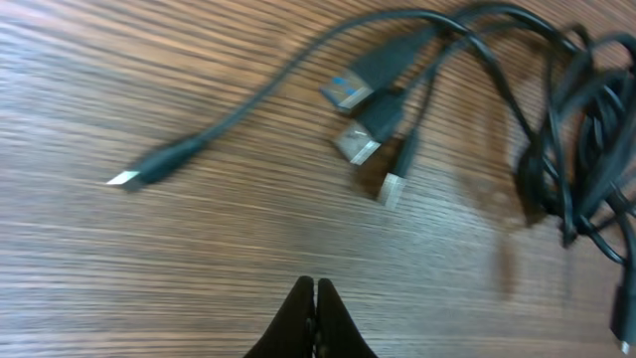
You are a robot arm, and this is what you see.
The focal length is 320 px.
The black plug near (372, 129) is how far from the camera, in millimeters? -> 122 mm.
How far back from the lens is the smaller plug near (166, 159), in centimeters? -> 9.9 cm.
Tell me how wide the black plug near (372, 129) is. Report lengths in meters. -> 0.014 m.
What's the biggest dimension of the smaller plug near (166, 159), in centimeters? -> 2.9 cm.
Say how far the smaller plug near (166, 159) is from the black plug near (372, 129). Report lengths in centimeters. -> 7.2 cm.
